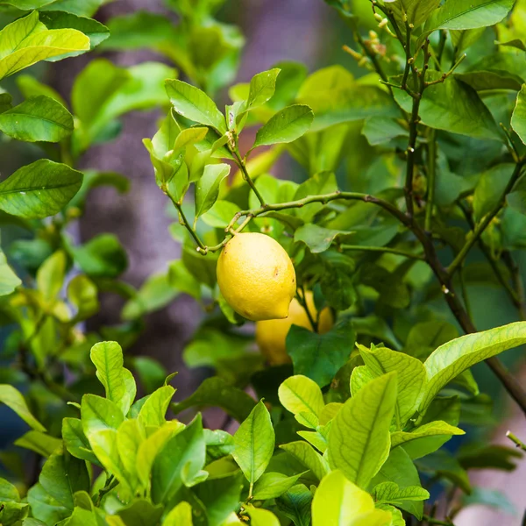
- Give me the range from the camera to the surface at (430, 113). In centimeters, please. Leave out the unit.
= 90.0
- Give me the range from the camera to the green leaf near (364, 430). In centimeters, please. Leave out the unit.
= 71.5
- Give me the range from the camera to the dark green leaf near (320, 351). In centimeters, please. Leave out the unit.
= 91.7
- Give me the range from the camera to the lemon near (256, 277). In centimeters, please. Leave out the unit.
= 82.9
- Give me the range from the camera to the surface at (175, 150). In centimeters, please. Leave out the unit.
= 80.6
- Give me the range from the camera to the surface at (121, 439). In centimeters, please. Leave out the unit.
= 71.3
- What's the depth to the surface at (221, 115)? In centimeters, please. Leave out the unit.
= 85.4
